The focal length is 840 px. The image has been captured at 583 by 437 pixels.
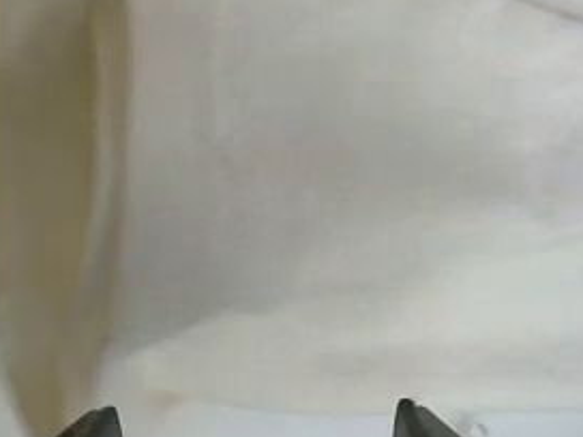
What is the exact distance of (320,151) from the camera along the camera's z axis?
0.199 metres

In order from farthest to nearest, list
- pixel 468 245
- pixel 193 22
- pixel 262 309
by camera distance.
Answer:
pixel 468 245
pixel 262 309
pixel 193 22

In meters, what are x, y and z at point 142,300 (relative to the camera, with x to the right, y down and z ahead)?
(-0.034, 0.019, 0.191)

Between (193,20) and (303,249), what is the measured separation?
0.198 feet

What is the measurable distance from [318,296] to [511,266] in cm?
6.1

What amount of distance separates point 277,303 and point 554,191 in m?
0.085

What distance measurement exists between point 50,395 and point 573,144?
0.151 meters

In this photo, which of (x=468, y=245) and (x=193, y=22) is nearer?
(x=193, y=22)

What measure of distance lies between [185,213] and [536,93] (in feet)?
0.320

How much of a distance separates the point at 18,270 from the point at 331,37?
0.085 metres

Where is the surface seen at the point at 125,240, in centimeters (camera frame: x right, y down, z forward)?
(-3.6, 0.5, 18.4)

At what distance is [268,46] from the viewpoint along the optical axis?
0.185 m

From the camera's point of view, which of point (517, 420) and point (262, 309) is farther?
point (517, 420)

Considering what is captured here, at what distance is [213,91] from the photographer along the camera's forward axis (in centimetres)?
18.3

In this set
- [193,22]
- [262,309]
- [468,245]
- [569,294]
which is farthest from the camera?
[569,294]

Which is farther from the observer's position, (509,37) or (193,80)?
(509,37)

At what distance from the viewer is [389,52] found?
0.199 meters

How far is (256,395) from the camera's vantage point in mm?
213

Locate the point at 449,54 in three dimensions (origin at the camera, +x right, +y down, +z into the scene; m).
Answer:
(0.037, -0.038, 0.207)

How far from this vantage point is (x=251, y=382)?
21.1 cm

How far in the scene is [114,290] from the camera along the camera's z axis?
0.613ft

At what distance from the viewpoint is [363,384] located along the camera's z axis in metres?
0.228

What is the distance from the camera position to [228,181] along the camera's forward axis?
0.191m
